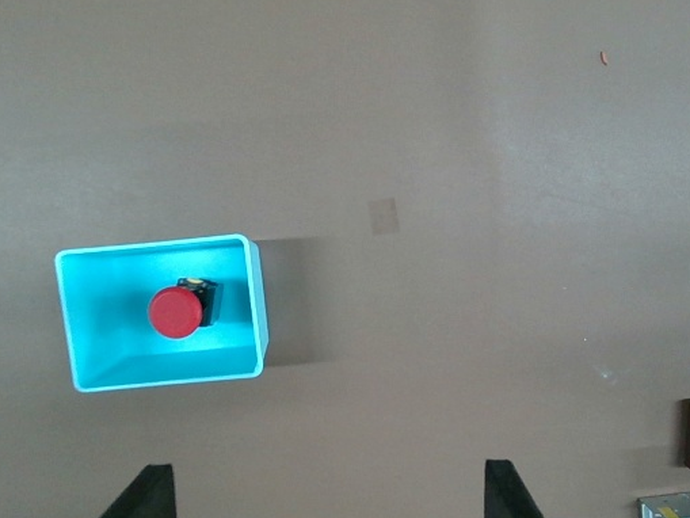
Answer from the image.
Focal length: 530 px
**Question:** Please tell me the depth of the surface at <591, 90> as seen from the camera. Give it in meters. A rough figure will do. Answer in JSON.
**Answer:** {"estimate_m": 0.44}

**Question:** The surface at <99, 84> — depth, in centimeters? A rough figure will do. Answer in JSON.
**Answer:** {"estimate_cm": 45}

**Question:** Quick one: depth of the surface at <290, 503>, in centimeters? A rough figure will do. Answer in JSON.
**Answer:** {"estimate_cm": 47}

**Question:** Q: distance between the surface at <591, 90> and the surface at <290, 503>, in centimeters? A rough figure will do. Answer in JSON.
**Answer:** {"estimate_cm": 45}

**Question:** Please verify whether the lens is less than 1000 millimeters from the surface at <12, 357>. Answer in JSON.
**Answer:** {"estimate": true}

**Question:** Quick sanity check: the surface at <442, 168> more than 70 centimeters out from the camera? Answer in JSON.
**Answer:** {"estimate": false}

